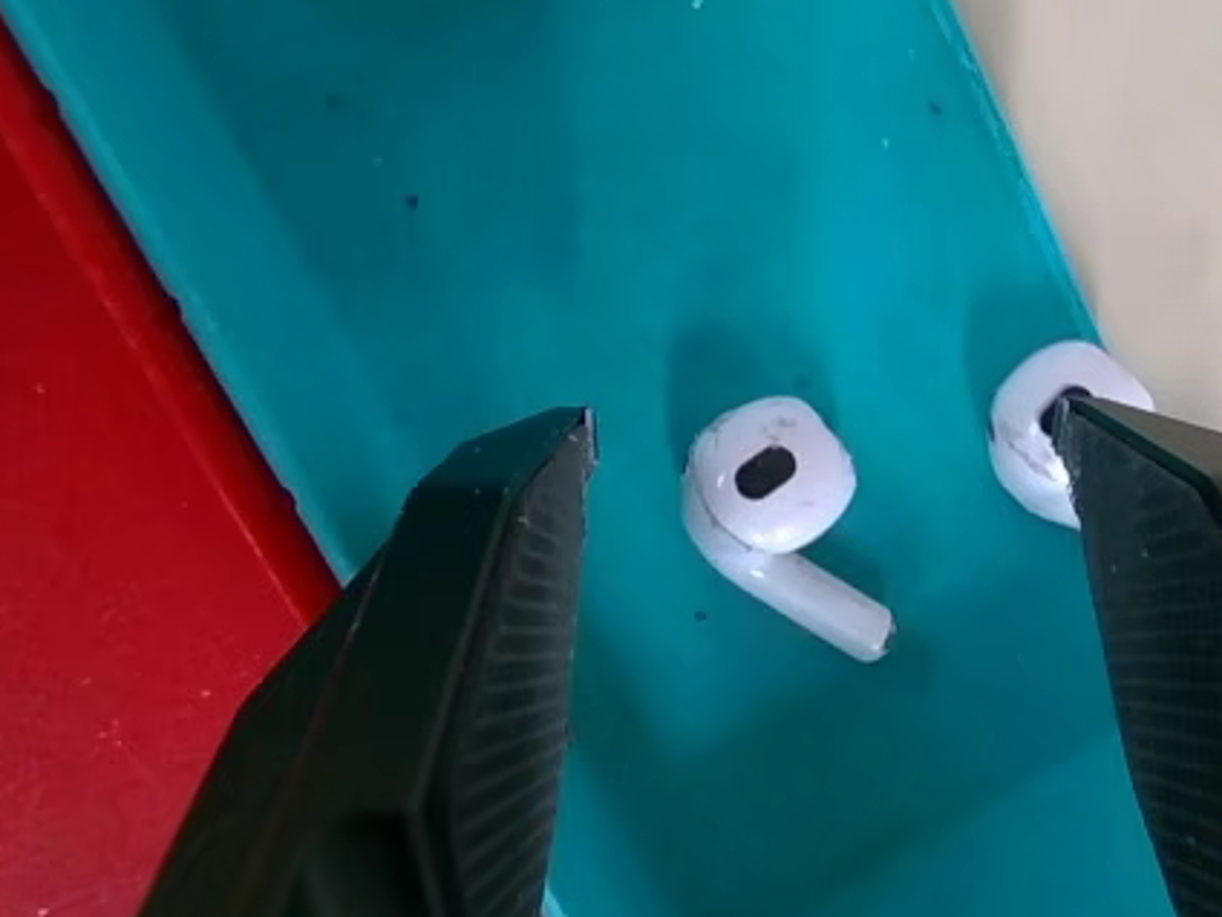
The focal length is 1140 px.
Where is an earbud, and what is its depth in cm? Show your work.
Position in the image: (770, 480)
Edges: (746, 406), (802, 627)
Size in pixels = sqrt((802 - 746)^2 + (627 - 406)^2) = 228 px
Real size ≈ 2.9 cm
Depth = focal length * real size / size in pixels = 1140 * 2.9 / 228 = 14.5 cm
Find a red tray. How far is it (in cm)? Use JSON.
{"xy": [90, 563], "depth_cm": 13.3}
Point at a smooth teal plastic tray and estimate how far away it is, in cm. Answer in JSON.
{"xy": [482, 15], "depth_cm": 13.6}
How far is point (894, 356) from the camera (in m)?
0.153
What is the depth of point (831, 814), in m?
0.155
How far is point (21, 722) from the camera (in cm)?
13.5
